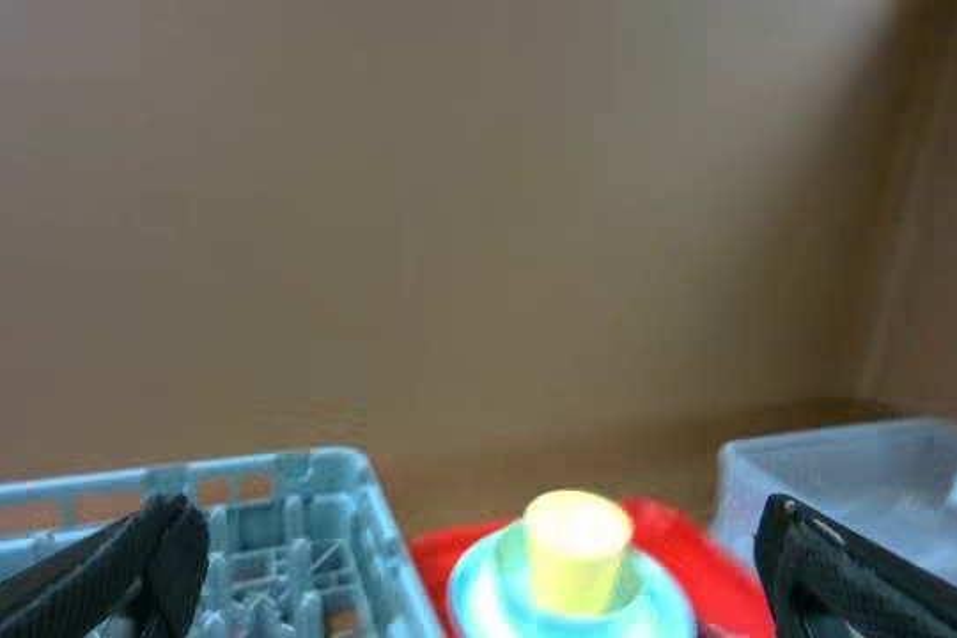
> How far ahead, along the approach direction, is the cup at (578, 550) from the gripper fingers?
0.214 metres
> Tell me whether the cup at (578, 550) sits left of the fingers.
No
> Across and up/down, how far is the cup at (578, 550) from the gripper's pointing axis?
0.068 metres to the right and 0.243 metres down
